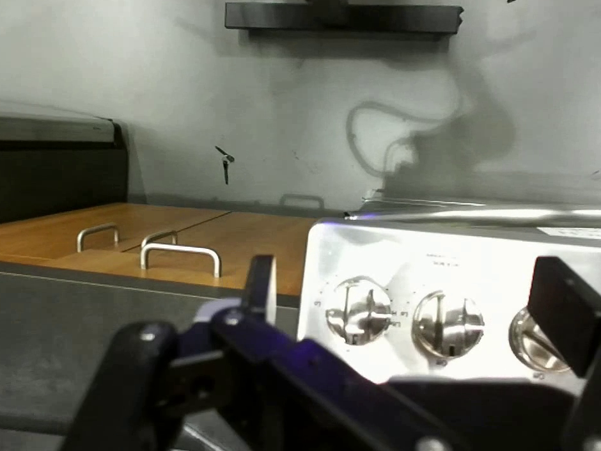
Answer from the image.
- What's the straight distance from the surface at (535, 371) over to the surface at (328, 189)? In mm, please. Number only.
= 978
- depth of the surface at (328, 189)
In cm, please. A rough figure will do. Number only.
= 129
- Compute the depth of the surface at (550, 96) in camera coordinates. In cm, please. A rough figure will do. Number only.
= 112
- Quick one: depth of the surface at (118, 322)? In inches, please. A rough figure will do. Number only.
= 20
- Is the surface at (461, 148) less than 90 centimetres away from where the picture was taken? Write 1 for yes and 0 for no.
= 0
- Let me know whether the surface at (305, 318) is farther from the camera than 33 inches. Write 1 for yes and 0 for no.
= 0
